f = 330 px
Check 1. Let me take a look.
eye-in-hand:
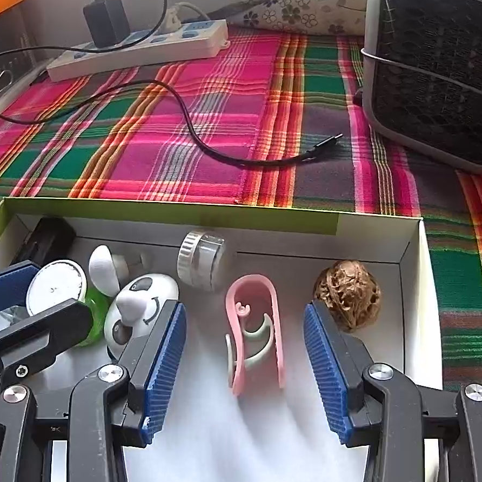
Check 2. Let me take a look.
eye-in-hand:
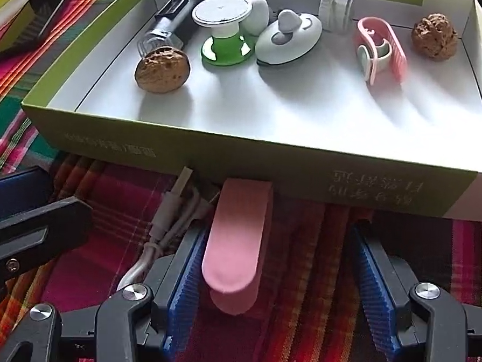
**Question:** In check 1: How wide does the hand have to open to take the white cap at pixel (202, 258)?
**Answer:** Around 2.2 centimetres, I'd say.

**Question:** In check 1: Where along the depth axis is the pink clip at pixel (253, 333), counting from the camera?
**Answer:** Looks like 12.8 centimetres.

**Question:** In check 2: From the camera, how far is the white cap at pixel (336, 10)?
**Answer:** I'd estimate 18.8 centimetres.

